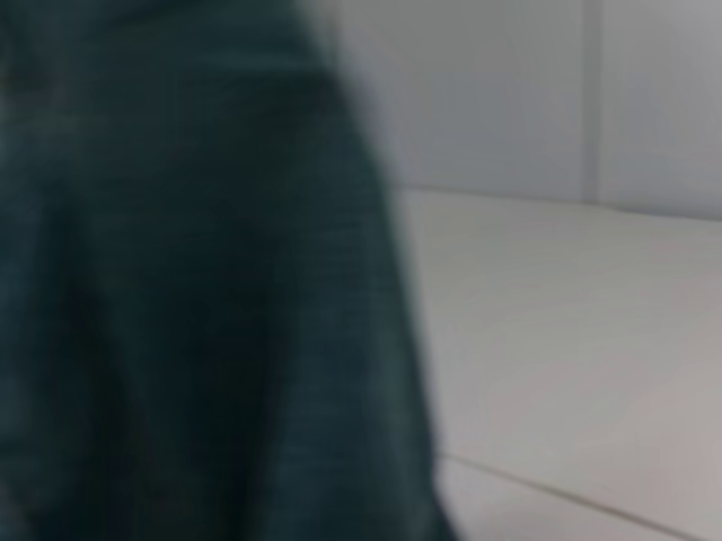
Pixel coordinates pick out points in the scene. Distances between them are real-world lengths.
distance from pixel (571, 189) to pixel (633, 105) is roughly 13 centimeters
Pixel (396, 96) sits 101 centimeters from the camera.
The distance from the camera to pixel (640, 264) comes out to 69 centimeters.
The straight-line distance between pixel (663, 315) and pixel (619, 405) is 16 centimeters.
